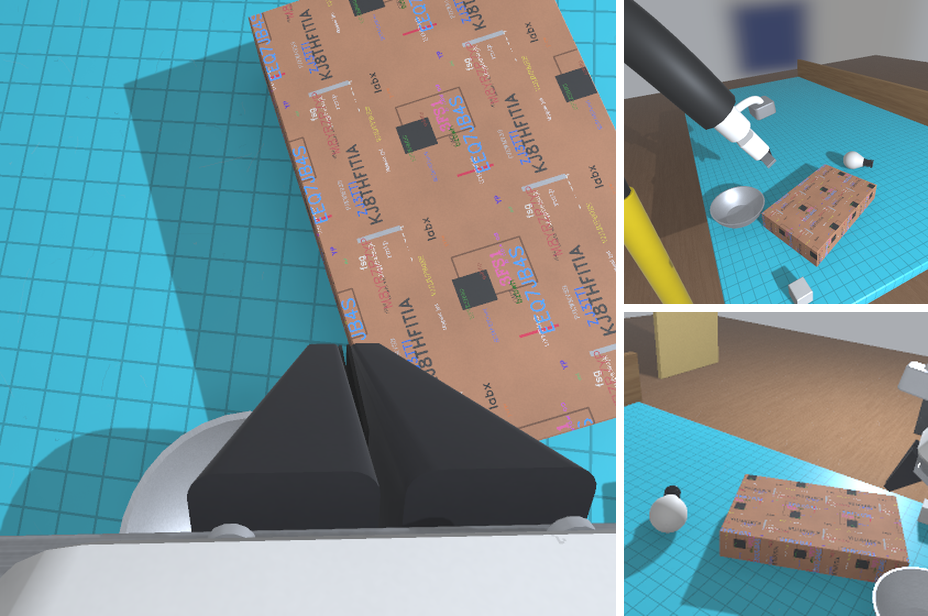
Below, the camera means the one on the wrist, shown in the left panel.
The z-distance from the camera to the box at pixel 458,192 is 22 cm.
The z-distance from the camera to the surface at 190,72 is 30 cm.
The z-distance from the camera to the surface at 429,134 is 23 cm.
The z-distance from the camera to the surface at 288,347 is 26 cm.
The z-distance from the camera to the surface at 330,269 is 22 cm.
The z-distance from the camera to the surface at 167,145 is 29 cm.
